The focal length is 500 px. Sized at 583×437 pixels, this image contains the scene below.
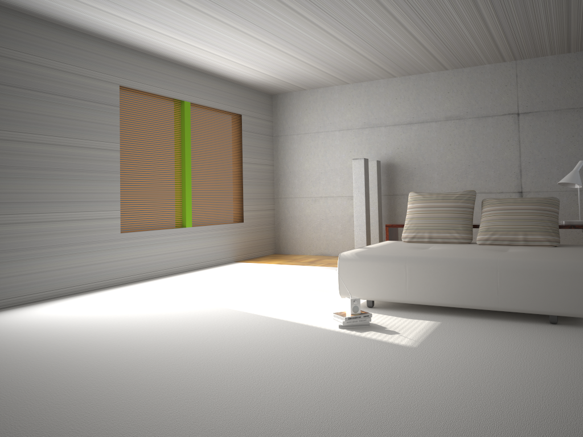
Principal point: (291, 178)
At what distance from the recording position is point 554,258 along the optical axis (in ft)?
13.7

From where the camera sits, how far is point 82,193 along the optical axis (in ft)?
19.8

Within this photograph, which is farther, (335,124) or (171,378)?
(335,124)

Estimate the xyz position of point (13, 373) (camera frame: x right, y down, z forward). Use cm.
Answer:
(-174, 122, 315)

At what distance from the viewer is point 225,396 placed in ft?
8.85

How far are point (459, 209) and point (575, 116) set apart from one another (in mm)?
3125

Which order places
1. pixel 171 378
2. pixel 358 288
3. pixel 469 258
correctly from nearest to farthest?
pixel 171 378 → pixel 469 258 → pixel 358 288

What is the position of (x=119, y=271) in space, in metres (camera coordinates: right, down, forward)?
(-2.21, 1.19, 6.47)

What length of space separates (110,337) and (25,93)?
3001mm

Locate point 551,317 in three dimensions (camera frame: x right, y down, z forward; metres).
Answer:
(2.09, 1.12, 4.05)

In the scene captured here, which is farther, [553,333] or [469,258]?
[469,258]

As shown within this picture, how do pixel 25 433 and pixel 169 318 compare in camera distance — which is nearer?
pixel 25 433

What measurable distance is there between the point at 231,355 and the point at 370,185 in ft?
18.2

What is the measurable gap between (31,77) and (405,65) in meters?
5.31

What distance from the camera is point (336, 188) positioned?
30.4 feet

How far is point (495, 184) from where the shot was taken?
7941 millimetres

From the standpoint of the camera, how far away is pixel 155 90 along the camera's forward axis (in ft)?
23.5

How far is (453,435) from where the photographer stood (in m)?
2.21

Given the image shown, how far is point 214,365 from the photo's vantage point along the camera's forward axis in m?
3.23

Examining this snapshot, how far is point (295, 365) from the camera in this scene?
10.5ft

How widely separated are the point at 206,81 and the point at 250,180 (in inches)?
78.7

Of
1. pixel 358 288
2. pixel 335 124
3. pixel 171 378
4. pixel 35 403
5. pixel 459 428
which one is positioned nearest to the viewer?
pixel 459 428

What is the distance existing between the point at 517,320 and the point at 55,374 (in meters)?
3.52
